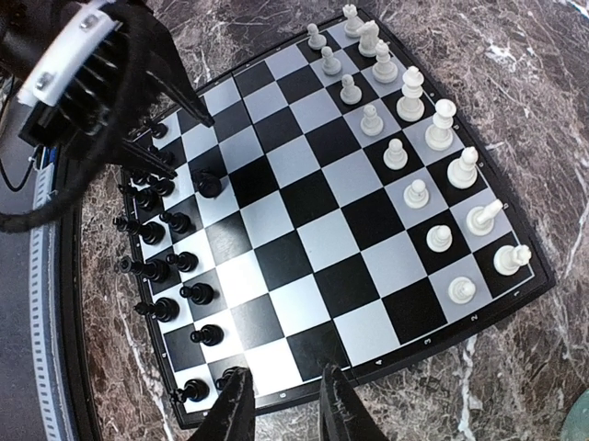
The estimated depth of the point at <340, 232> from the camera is 19.8 cm.
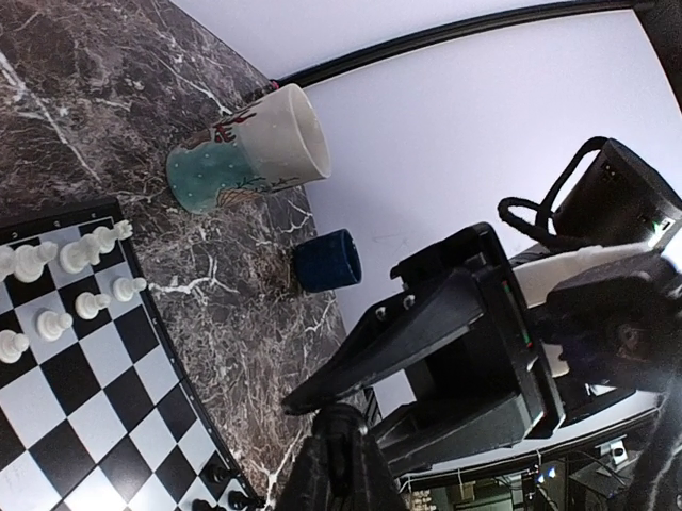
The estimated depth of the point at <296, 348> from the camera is 48.9 cm.
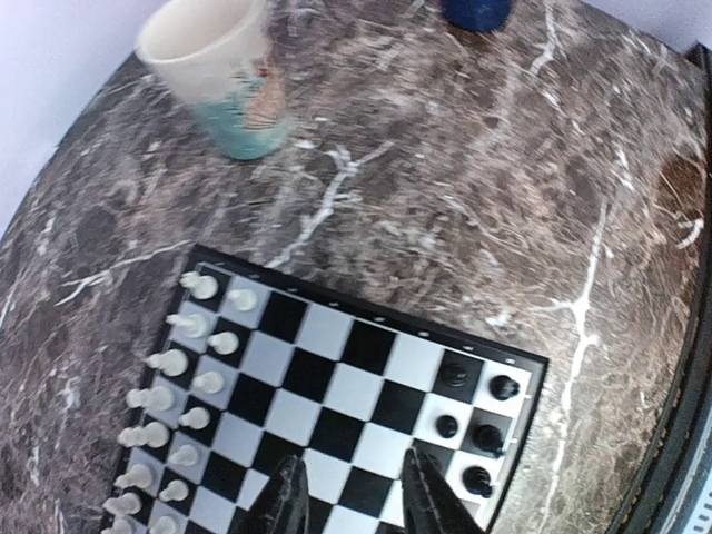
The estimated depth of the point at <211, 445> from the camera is 24.3 cm.
